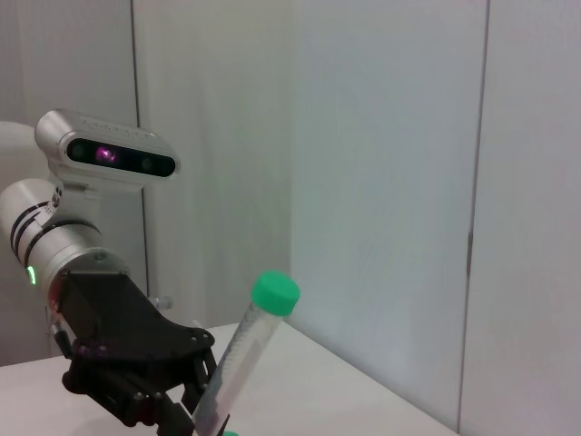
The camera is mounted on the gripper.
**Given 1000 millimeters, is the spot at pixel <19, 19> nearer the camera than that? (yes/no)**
no

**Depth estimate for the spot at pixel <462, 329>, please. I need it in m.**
About 0.593 meters from the camera.

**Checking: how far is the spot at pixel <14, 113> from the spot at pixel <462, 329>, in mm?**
approx 1778 millimeters

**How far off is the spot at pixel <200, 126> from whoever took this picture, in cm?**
It's roughly 163.8 centimeters from the lens.

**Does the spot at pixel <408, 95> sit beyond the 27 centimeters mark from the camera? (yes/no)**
yes

